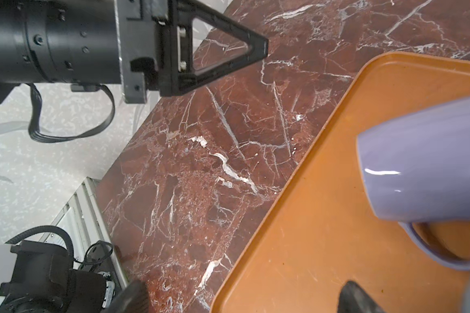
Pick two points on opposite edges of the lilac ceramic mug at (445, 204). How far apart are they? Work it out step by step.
Physical size ≈ 12.4 cm
Edge pixels: (417, 111), (466, 270)
Size in the image = √((466 - 417)² + (270 - 111)²) = 166 px
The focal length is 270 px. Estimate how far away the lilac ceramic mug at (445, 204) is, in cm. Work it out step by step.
Distance = focal length · physical size / size in the image = 270 · 12.4 / 166 = 20.2 cm
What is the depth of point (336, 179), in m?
0.311
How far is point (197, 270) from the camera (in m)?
0.366
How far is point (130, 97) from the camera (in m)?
0.165
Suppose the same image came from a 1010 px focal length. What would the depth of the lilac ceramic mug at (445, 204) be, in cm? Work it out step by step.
Distance = focal length · physical size / size in the image = 1010 · 12.4 / 166 = 75.4 cm
